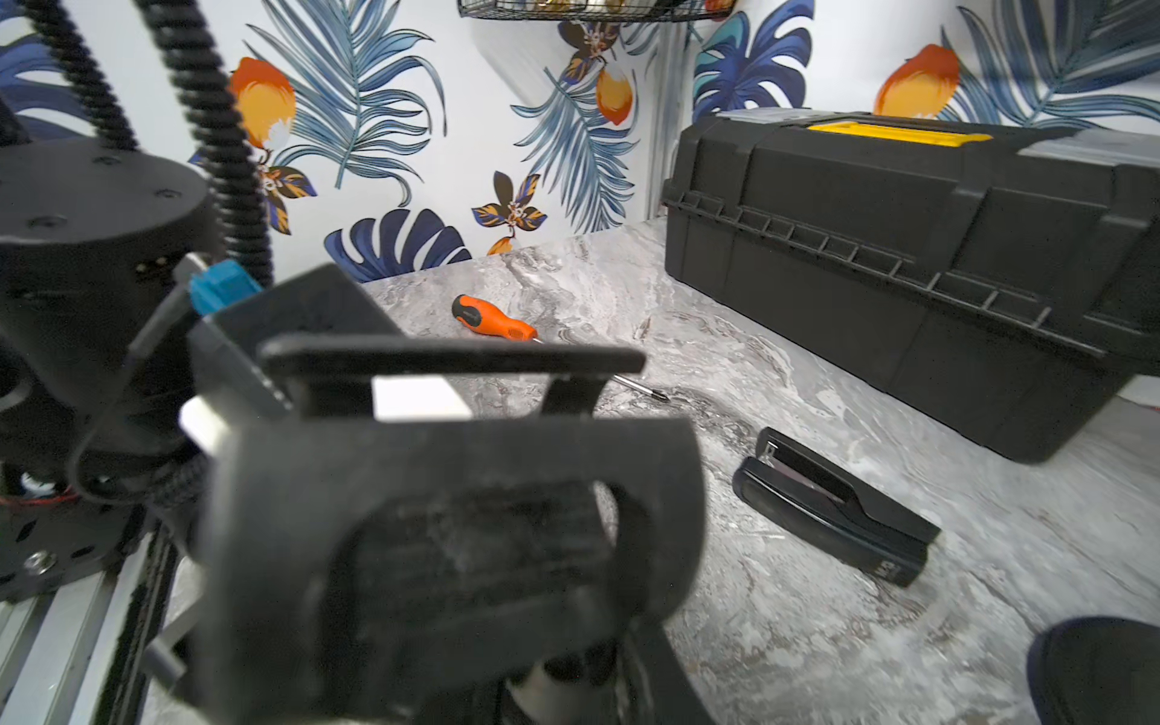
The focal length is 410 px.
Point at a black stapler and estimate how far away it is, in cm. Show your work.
Location: (819, 502)
Edges: (814, 545), (855, 477)
Size in the image = sqrt((855 - 814)**2 + (545 - 477)**2) = 79 px
Real size ~ 4.8 cm
Distance from the camera = focal length * real size / size in the image = 410 * 4.8 / 79 = 24.9 cm
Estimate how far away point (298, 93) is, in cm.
50.3
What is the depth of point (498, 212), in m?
0.699
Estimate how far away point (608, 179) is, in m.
0.772
